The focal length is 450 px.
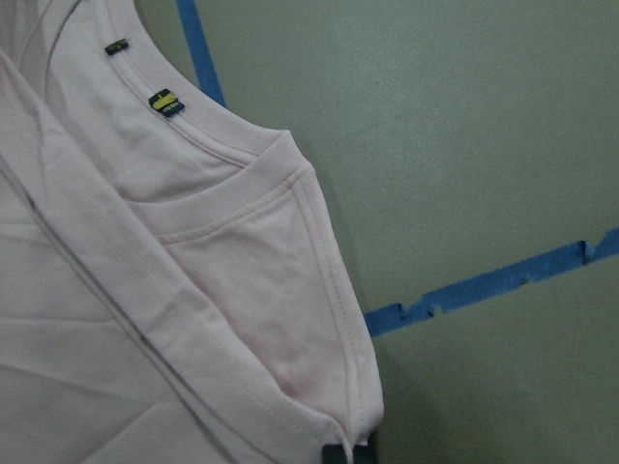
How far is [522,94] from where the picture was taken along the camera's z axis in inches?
8.15

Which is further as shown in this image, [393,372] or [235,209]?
[235,209]

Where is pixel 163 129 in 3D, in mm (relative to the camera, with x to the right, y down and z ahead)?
(-73, -50, 221)

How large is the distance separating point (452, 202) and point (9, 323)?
20.2 centimetres

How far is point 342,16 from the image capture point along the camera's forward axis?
0.764 ft

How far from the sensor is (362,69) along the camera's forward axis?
8.71 inches

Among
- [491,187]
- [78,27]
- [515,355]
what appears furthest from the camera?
[78,27]

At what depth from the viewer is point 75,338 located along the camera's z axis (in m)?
0.19

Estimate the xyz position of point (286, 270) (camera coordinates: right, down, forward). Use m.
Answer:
(-0.010, 0.017, 0.192)

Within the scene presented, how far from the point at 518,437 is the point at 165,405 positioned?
0.14 meters

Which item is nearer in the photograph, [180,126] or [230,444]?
[230,444]

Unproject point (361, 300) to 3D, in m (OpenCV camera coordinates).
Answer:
(0.021, 0.029, 0.185)

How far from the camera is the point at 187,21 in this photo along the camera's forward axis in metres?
0.24

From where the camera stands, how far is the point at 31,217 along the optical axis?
0.701ft

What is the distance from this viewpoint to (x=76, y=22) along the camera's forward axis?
251 millimetres

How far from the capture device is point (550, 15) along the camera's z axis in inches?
8.61

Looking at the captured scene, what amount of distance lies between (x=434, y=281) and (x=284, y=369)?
7.1 centimetres

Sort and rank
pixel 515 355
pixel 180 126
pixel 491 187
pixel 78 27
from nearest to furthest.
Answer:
pixel 515 355 < pixel 491 187 < pixel 180 126 < pixel 78 27

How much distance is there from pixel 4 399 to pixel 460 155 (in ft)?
0.73

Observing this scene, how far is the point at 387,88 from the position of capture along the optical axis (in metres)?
0.22

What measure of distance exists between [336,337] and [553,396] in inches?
3.29

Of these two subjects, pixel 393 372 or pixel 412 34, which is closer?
pixel 393 372

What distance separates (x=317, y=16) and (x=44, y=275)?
185mm
